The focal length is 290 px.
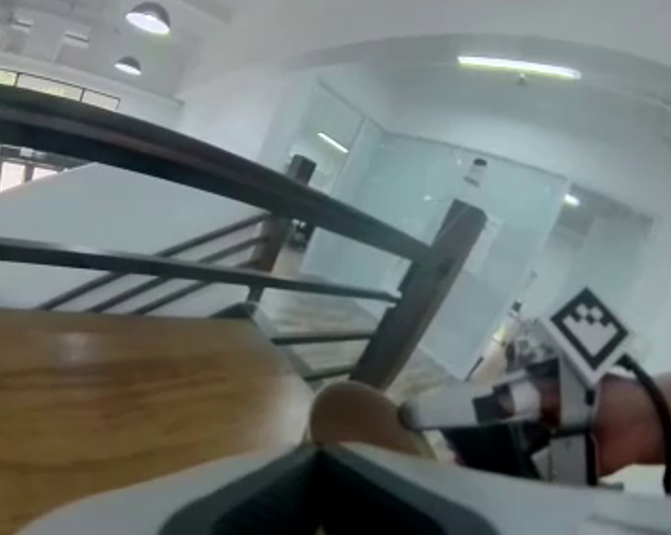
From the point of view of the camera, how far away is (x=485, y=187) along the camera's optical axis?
3076mm

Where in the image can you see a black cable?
(662, 402)

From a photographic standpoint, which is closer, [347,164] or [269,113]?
[269,113]

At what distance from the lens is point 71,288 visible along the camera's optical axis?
4.719ft

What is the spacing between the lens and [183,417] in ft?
0.88

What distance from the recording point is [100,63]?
12.999 feet

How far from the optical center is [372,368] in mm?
1338

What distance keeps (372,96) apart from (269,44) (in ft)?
5.09

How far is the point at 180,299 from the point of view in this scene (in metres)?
1.98

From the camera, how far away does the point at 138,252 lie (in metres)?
1.68

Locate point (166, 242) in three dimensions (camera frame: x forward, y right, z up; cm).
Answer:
(179.6, -116.0, 19.2)

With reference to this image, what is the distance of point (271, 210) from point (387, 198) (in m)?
3.51

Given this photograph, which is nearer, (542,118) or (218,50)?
(542,118)

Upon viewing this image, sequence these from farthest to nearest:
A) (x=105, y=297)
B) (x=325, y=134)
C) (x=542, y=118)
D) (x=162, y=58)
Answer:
(x=162, y=58)
(x=325, y=134)
(x=542, y=118)
(x=105, y=297)

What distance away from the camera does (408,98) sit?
3.78m

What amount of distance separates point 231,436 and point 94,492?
0.503 feet

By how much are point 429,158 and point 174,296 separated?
331.3 centimetres

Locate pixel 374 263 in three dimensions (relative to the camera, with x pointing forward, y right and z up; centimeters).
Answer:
(388.9, 53.0, 5.6)
